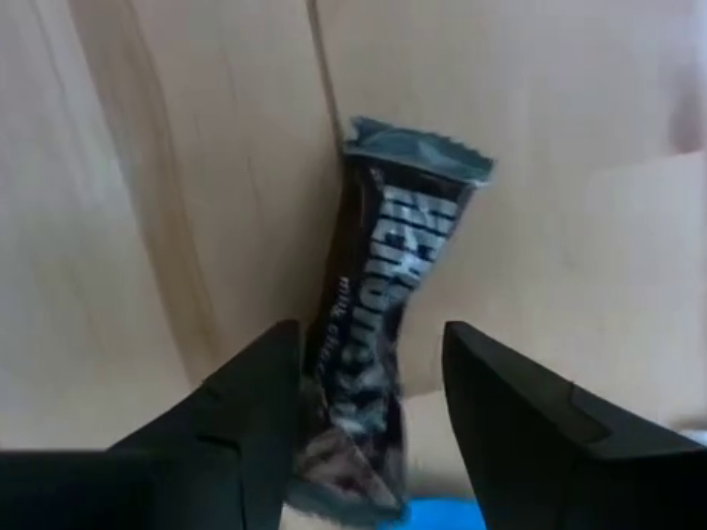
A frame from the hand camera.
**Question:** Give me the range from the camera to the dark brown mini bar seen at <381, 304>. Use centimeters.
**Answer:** 9.8 cm

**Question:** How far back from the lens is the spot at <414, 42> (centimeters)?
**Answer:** 10.5 cm

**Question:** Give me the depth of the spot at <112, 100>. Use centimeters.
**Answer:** 9.6 cm

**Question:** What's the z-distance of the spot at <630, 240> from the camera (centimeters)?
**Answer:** 12.5 cm

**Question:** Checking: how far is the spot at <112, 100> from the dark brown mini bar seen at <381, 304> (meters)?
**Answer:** 0.066 m

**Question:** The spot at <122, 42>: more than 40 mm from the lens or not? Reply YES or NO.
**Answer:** YES

